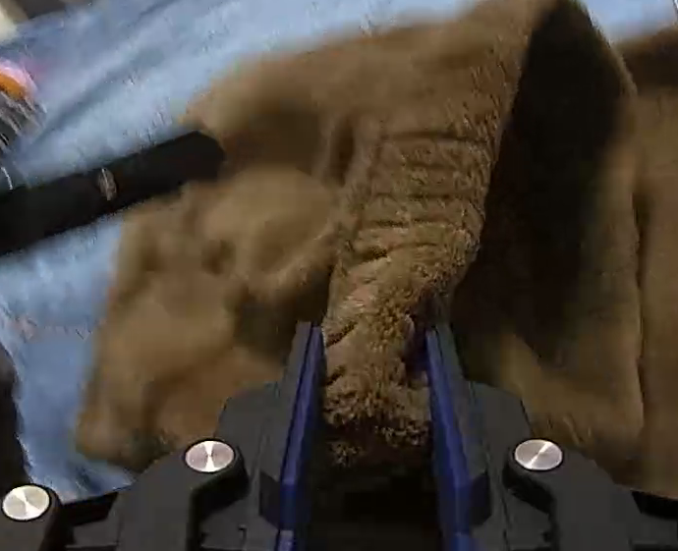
Pixel (40, 120) has a depth from the camera of 36 inches.
The depth of pixel (85, 87) is 34 inches.
The depth of pixel (4, 71) exceeds that of pixel (587, 494) by 37 inches.
The depth of pixel (198, 508) is 3 inches.
Straight-line distance, pixel (4, 71) to pixel (198, 508): 48 inches.
